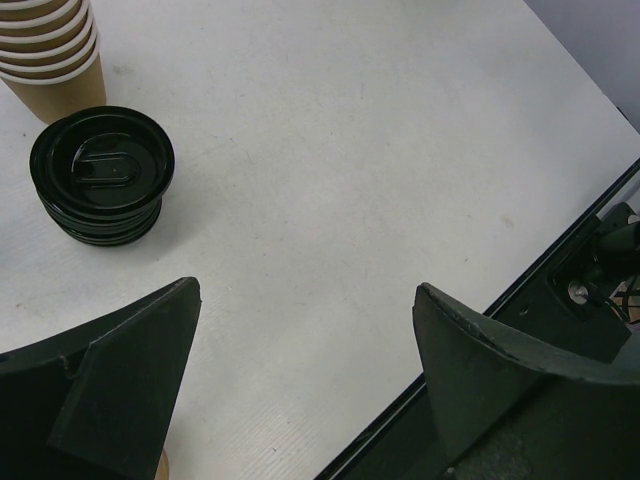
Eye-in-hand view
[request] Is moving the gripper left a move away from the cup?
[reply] No
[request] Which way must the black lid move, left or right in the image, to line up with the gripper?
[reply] Right
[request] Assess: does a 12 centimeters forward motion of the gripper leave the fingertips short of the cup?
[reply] Yes
